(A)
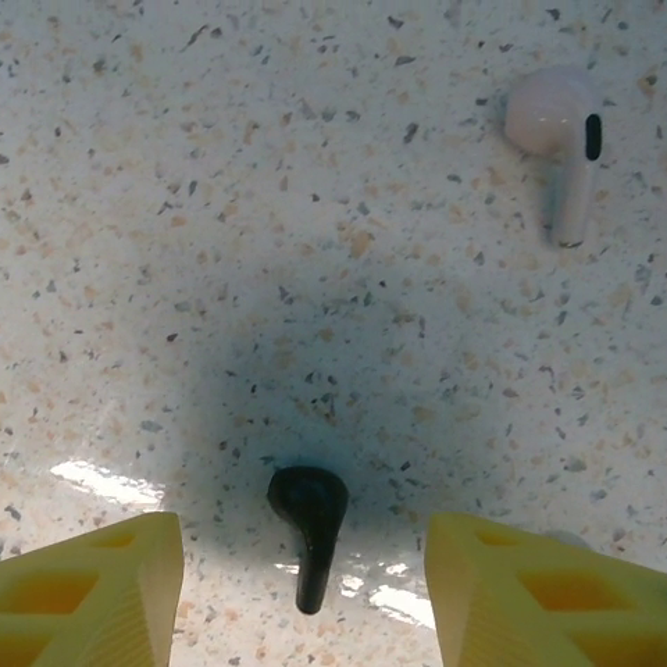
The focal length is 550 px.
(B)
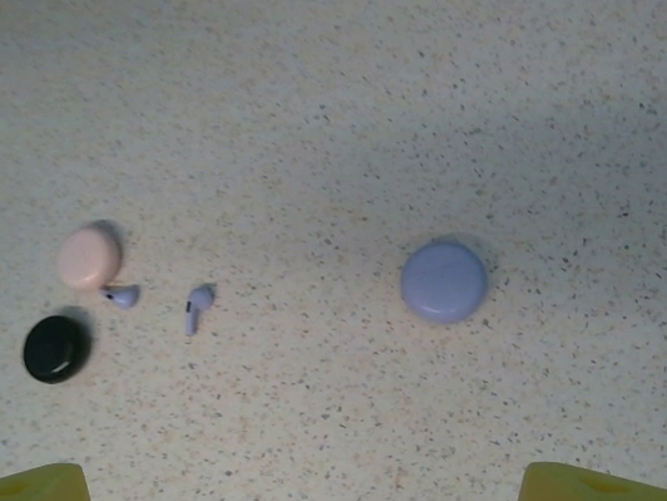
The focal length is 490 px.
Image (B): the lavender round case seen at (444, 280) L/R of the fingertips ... Right
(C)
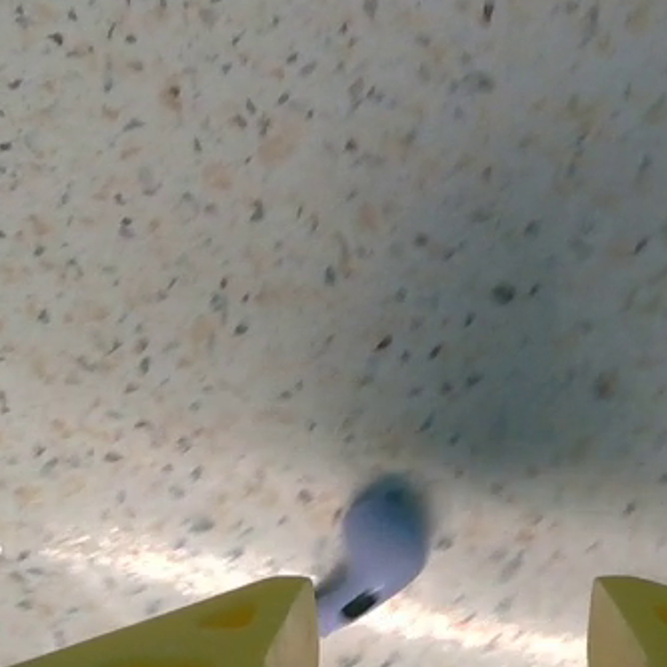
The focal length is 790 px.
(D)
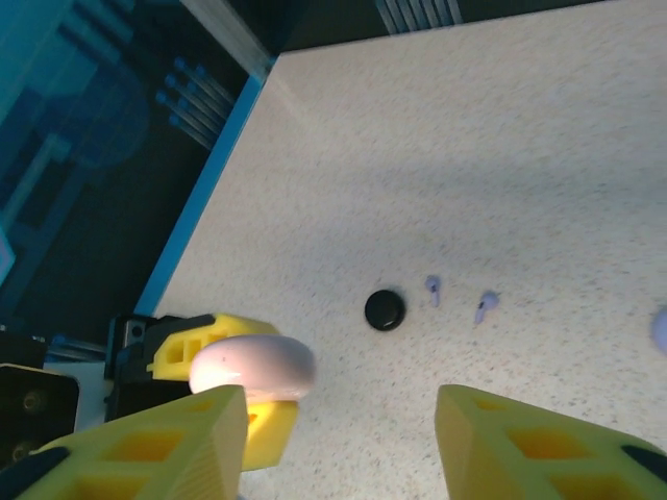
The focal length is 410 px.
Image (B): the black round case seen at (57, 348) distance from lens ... 0.341 meters
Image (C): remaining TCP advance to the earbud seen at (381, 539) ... 0.040 meters
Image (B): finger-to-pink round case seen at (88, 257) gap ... 0.313 meters
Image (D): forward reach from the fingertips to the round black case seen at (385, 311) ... 0.316 meters
